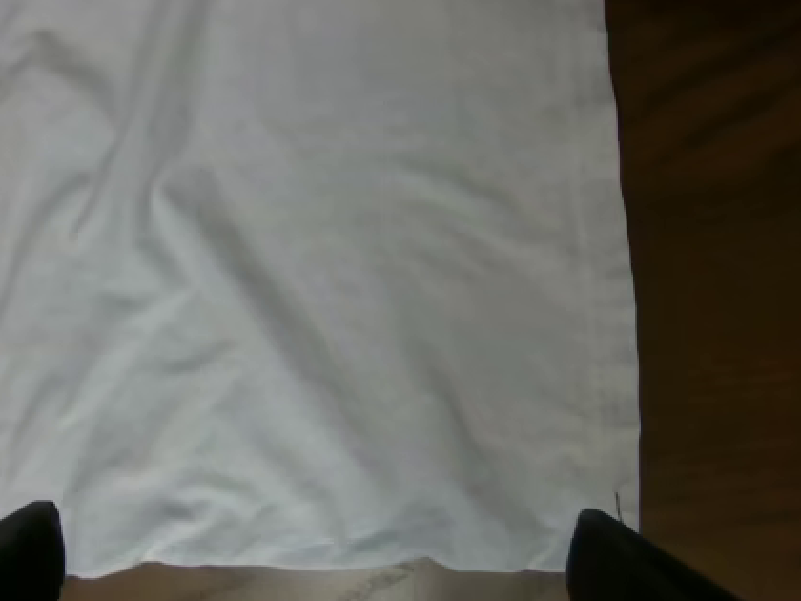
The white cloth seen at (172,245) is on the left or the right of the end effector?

left

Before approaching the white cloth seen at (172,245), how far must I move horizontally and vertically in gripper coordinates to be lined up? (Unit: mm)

76 mm to the left, then 22 mm down

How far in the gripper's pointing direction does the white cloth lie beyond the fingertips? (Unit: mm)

237 mm

